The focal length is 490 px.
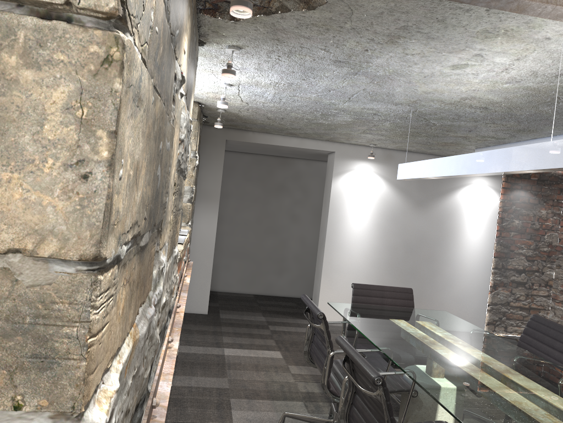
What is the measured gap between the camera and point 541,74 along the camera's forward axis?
2435 millimetres

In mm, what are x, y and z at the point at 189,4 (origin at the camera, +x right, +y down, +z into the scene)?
(-295, -667, 1570)

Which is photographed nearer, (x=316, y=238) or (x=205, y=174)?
(x=205, y=174)

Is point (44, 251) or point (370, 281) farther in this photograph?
point (370, 281)

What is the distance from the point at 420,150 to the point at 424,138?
943 mm

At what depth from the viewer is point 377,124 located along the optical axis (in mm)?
4334

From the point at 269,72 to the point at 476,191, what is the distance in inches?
159

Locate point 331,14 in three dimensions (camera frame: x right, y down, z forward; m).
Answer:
(0.20, -0.79, 1.96)

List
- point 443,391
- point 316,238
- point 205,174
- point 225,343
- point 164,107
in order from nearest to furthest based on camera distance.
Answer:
point 164,107, point 443,391, point 225,343, point 205,174, point 316,238

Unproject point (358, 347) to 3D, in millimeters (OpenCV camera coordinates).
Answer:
(527, 929, 3329)

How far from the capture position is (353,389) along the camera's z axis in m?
2.09

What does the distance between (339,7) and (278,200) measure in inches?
206

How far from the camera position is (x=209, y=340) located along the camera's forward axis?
15.2ft

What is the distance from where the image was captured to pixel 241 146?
20.1ft

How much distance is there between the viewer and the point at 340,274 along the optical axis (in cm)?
584

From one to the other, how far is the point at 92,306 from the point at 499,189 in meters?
6.29

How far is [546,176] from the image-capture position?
5.31 m

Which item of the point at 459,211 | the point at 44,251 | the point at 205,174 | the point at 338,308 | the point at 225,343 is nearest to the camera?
the point at 44,251

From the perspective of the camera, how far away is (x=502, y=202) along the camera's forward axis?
605 cm

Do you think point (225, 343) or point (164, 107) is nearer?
point (164, 107)

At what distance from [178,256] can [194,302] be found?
10.4 ft

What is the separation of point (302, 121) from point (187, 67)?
115 inches

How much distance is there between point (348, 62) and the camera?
8.49 feet
